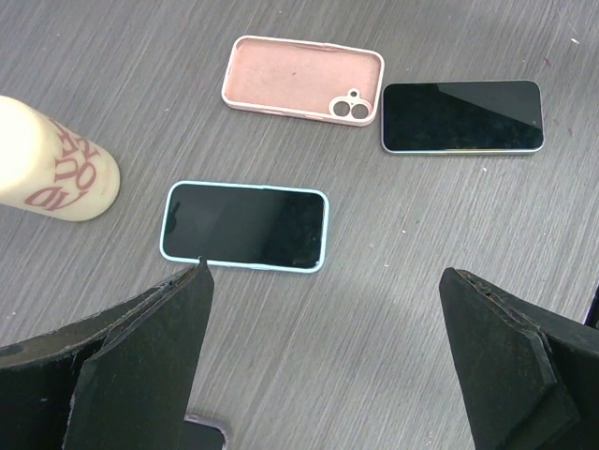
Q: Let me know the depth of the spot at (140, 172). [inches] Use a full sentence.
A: In camera coordinates, the spot at (140, 172) has a depth of 16.2 inches.
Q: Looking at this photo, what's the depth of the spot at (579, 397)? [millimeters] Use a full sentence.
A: The distance from the camera to the spot at (579, 397) is 64 millimeters.
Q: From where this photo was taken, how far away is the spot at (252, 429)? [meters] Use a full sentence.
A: Relative to the camera, the spot at (252, 429) sits at a depth of 0.352 meters.
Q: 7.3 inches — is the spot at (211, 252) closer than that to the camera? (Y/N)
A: N.
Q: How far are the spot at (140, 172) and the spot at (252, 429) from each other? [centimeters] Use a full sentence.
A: A string stretched from the spot at (140, 172) to the spot at (252, 429) would measure 26.1 centimeters.
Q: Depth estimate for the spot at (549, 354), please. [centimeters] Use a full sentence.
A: The spot at (549, 354) appears at a camera distance of 7.4 centimeters.
